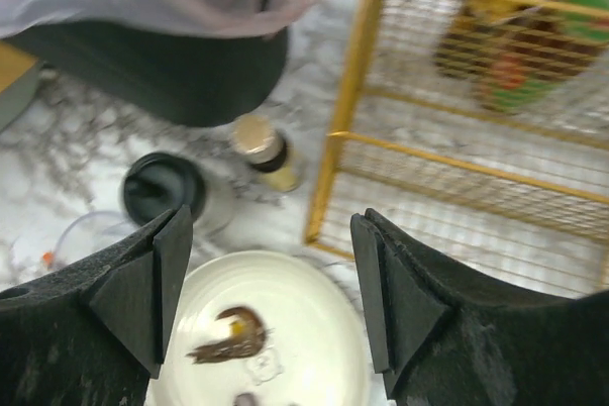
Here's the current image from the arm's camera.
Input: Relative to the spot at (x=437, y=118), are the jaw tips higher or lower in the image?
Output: lower
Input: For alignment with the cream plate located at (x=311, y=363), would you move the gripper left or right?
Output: right
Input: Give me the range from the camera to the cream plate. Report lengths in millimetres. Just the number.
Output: 359
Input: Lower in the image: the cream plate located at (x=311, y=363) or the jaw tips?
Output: the cream plate located at (x=311, y=363)
